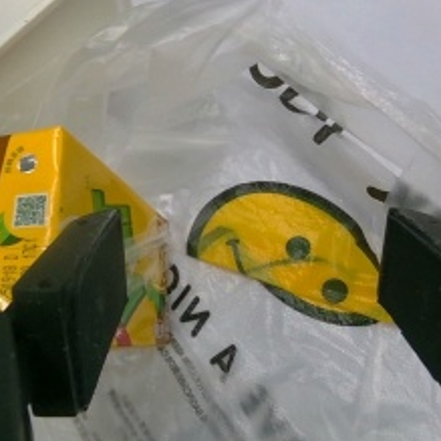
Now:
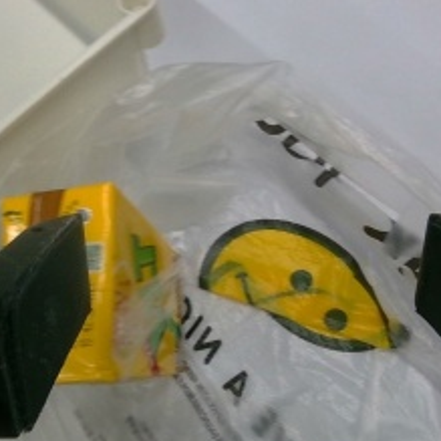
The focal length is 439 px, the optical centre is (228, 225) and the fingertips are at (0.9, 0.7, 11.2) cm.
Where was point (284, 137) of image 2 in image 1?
[282, 91]
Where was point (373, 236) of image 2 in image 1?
[377, 197]
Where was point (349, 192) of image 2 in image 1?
[352, 149]
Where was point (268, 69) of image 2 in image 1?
[254, 3]
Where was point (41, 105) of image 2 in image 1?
[6, 51]
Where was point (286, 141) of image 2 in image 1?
[284, 95]
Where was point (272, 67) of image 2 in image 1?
[258, 0]
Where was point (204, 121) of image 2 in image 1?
[183, 67]
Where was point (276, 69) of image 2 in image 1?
[263, 3]
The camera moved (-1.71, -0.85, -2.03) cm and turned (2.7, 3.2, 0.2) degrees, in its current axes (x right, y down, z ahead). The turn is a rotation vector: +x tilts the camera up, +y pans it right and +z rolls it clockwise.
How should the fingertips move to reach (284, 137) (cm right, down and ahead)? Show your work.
Same point in image 1: (282, 91)
Lens distortion: small
Corrected for the turn = (282, 91) rotated by (-2.7, -3.2, -0.2) degrees = (256, 114)
Parallax in x = 256 - 284 = -28 px
Pixels from centre = 256 - 228 = 28 px
Depth = (focal length × move right - pixels from centre × move ahead) / parallax = (439 × (-1.71) - 28 × (-2.03)) / (-28) = (-750.69 - (-56.84)) / (-28) = -693.85 / (-28) = 24.8 cm
Right of the camera = (x - centre x) × depth / focal length = (284 - 228) × 24.8 / 439 = 3.2 cm
Down from the camera = (y - centre y) × depth / focal length = (137 - 225) × 24.8 / 439 = -5.0 cm
Offset = (right, down, depth) - fingertips = (3.2, -5.0, 24.8) - (0.9, 0.7, 11.2) = (2.3, -5.7, 13.6) cm
Between the fingers? no
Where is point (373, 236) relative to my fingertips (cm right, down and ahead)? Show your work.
Same point in image 1: (377, 197)
Lens distortion: small
Corrected for the turn = (377, 197) rotated by (-2.7, -3.2, -0.2) degrees = (350, 218)
Parallax in x = 350 - 373 = -23 px
Pixels from centre = 350 - 228 = 122 px
Depth = (focal length × move right - pixels from centre × move ahead) / parallax = (439 × (-1.71) - 122 × (-2.03)) / (-23) = (-750.69 - (-247.66)) / (-23) = -503.03 / (-23) = 21.9 cm
Right of the camera = (x - centre x) × depth / focal length = (373 - 228) × 21.9 / 439 = 7.2 cm
Down from the camera = (y - centre y) × depth / focal length = (236 - 225) × 21.9 / 439 = 0.5 cm
Offset = (right, down, depth) - fingertips = (7.2, 0.5, 21.9) - (0.9, 0.7, 11.2) = (6.3, -0.2, 10.7) cm
Between the fingers? no
